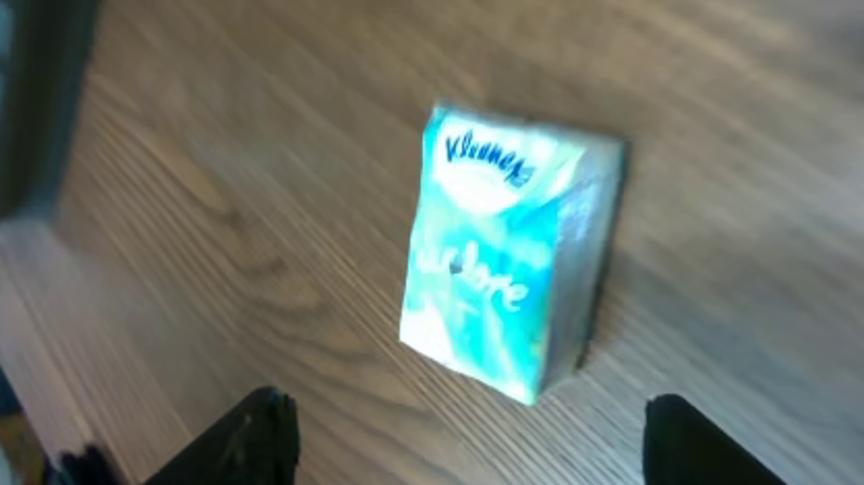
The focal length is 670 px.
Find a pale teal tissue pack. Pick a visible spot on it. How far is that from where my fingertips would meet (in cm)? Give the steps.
Where the fingertips would meet: pixel (484, 426), depth ≈ 9.5 cm
Pale teal tissue pack: pixel (521, 179), depth ≈ 17.6 cm
Forward = object depth - fingertip depth = 17.6 - 9.5 = 8.1 cm
Right of the fingertips ≈ 0.9 cm
Down from the fingertips ≈ -3.5 cm
Straight-line distance = √(forward² + right² + down²) = √(8.1² + 0.9² + (-3.5)²) = 8.9 cm
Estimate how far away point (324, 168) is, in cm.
26.7
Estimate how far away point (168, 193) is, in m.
0.339
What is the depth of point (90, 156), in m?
0.389
